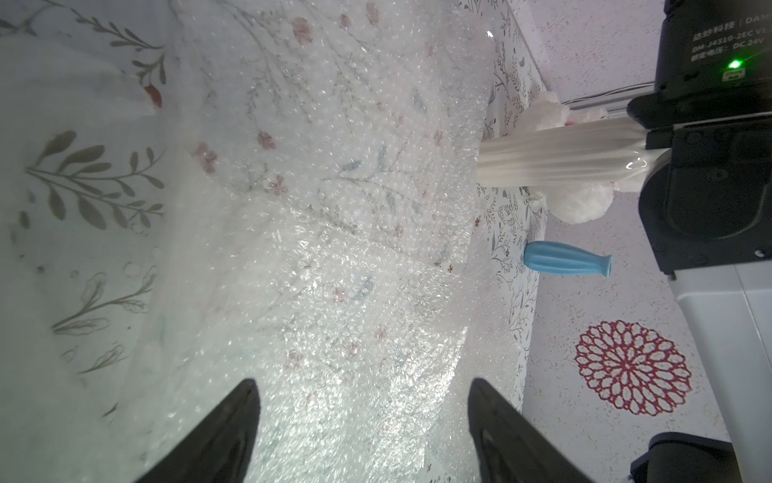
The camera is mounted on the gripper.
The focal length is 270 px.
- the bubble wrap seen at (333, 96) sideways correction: Left: 2.3 centimeters.
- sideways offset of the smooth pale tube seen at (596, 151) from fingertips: Right: 22.6 centimeters.
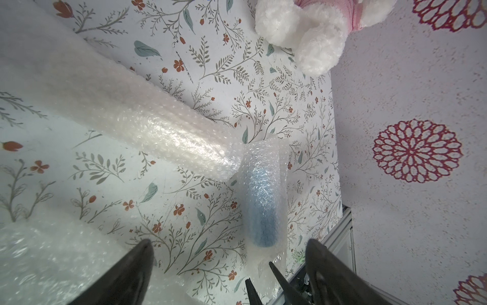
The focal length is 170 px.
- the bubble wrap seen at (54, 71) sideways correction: Left: 14.2 centimeters.
